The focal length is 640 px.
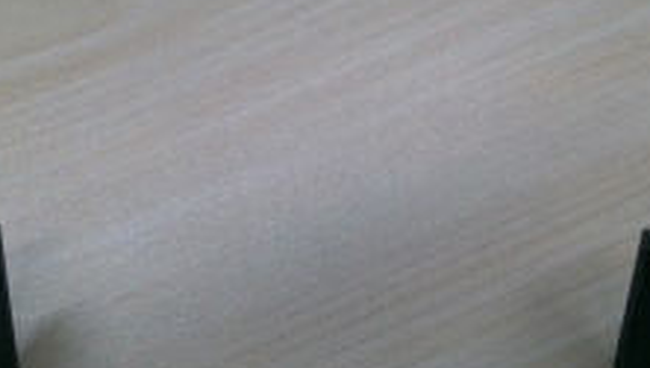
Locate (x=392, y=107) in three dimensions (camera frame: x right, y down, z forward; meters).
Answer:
(0.012, -0.014, 0.126)

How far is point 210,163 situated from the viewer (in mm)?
117

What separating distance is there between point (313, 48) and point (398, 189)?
3.6 cm

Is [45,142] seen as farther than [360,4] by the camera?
No

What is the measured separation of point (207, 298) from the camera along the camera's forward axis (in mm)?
104

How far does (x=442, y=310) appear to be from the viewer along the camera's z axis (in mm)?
107

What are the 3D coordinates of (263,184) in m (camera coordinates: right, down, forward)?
(-0.011, 0.000, 0.115)

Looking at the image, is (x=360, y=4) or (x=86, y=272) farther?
(x=360, y=4)

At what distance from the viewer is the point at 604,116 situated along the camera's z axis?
0.129 m

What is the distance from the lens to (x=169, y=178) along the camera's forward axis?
0.115 m

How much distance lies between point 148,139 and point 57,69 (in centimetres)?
2.6

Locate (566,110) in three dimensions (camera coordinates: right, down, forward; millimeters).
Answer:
(46, -14, 128)

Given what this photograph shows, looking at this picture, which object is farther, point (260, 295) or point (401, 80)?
point (401, 80)

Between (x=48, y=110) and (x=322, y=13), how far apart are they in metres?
0.059

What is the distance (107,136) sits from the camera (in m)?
0.118

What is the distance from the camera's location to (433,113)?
0.413 ft

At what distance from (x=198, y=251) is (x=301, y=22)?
0.055 m

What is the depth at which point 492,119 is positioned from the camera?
126mm

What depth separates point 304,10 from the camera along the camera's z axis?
0.448ft

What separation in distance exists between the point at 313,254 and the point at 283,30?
5.0cm

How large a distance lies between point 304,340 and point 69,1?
0.088 metres
